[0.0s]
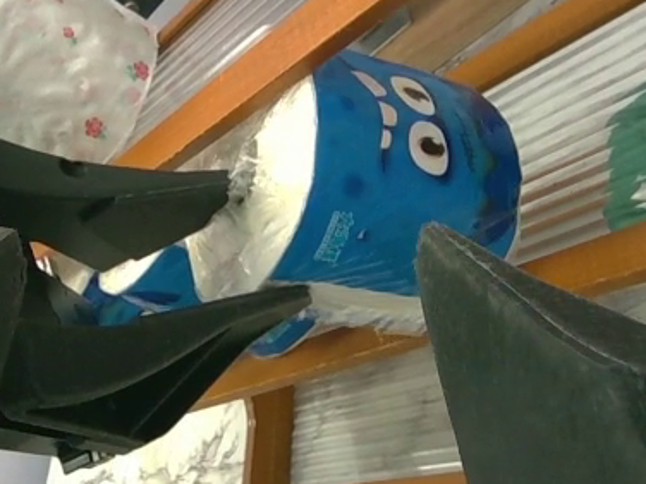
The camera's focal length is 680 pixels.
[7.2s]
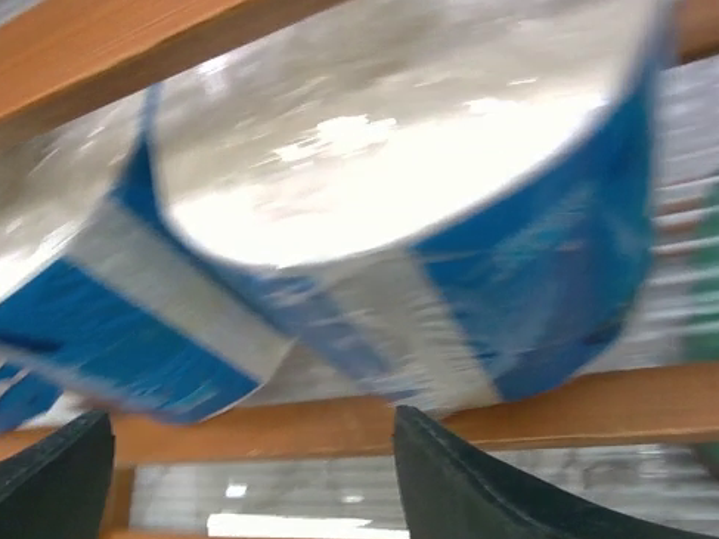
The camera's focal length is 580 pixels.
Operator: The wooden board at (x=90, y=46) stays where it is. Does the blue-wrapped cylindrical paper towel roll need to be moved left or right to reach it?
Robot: left
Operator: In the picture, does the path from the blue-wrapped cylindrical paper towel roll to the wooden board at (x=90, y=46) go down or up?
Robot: up
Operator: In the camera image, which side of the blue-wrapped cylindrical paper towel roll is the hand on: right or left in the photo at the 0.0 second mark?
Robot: left
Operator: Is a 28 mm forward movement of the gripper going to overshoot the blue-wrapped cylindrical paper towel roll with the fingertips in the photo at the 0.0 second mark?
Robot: nope
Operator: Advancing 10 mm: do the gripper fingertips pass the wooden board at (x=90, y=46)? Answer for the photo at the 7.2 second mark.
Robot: nope
